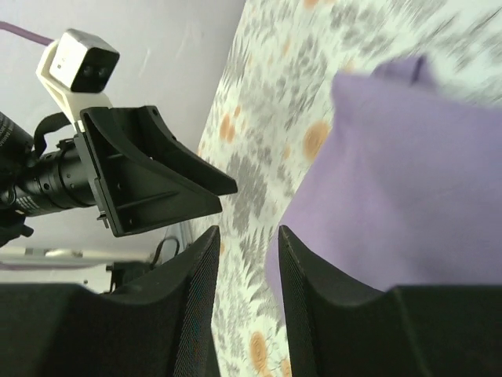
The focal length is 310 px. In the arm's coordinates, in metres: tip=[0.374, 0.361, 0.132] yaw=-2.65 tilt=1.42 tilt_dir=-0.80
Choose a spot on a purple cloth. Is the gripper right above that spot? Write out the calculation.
Purple cloth: at (396, 202)
Spot straight below the gripper: (403, 251)
Gap right in the image ≈ 0.002 m
Gap up in the image ≈ 0.033 m
Image right, in the arm's axes = (cos(yaw), sin(yaw)) = (cos(-2.65), sin(-2.65)) = (-0.882, -0.472)
Image up, in the arm's axes = (-sin(yaw), cos(yaw)) = (0.472, -0.882)
Move = gap right · image right + gap up · image up = 0.002 · (-0.882, -0.472) + 0.033 · (0.472, -0.882) = (0.014, -0.030) m
Goal = tip + move = (0.374, 0.361) + (0.014, -0.030) = (0.388, 0.331) m
Distance to move = √(0.014² + (-0.030)²) = 0.033 m
Lined up (within 0.02 m)? 0.033 ≥ 0.02, so no
